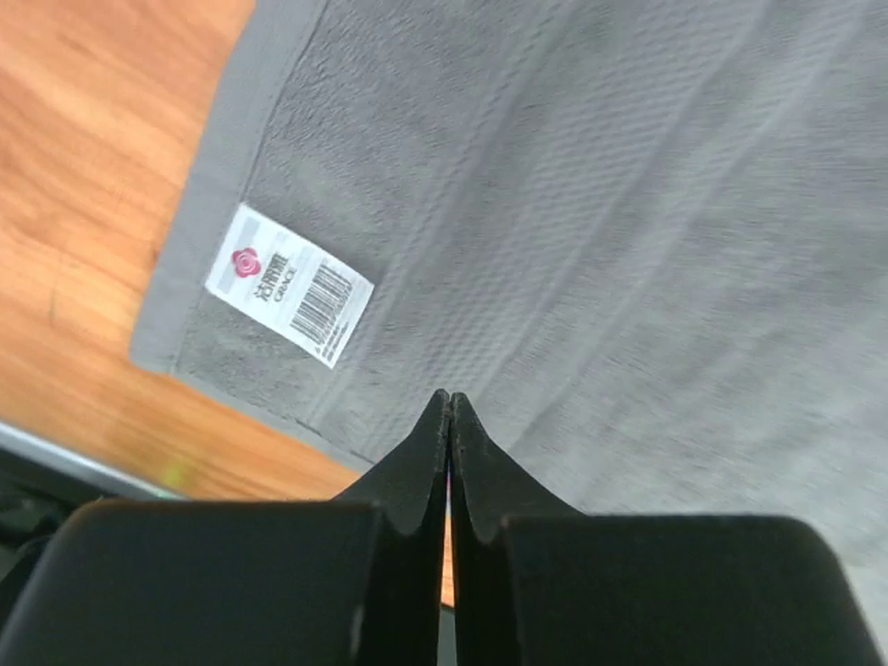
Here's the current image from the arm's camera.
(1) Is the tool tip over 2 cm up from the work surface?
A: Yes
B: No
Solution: A: Yes
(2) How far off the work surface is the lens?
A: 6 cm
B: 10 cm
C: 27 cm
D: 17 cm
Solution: D: 17 cm
